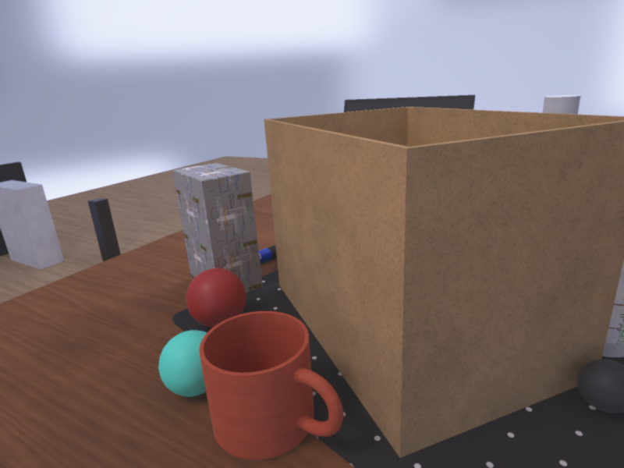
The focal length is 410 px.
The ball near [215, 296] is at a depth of 434 mm.
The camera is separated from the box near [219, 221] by 494 mm.
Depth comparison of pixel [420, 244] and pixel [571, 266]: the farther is pixel [571, 266].
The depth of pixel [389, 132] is 543 mm.
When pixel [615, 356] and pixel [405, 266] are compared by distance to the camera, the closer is pixel [405, 266].
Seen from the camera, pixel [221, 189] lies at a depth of 485 mm.
